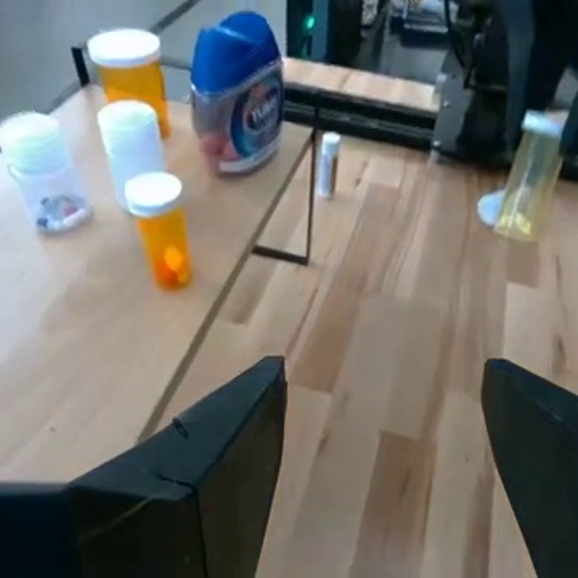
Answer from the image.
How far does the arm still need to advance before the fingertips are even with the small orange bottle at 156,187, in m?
0.157 m.
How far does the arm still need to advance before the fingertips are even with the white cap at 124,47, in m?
0.279 m.
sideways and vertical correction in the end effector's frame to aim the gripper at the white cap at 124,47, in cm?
15.8 cm left; 9.2 cm up.
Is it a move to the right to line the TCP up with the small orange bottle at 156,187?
No.
